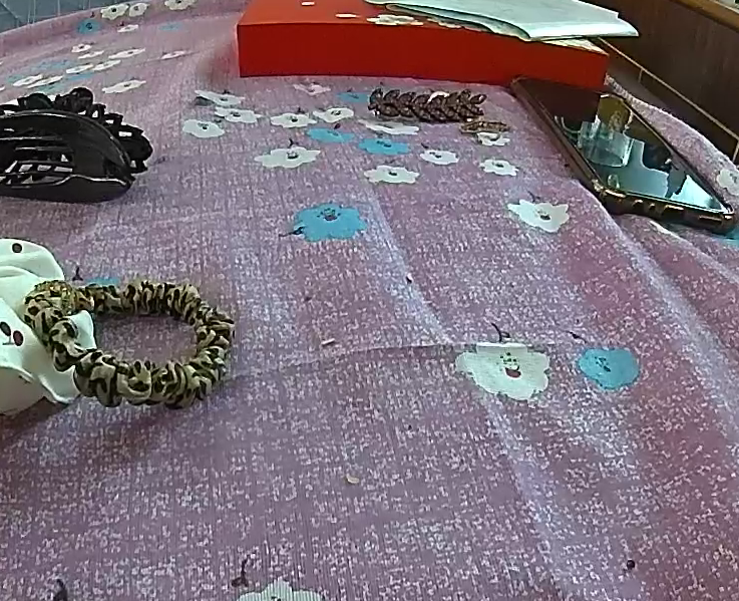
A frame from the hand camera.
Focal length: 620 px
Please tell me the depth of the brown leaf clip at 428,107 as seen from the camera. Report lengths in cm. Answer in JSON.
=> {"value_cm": 31.5}
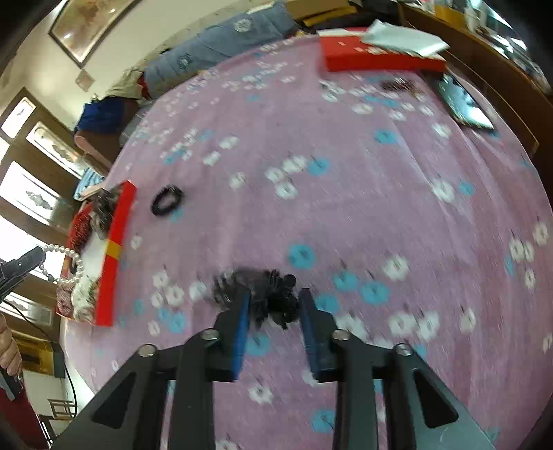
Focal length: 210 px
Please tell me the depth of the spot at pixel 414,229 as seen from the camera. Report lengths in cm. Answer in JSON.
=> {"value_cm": 15.2}
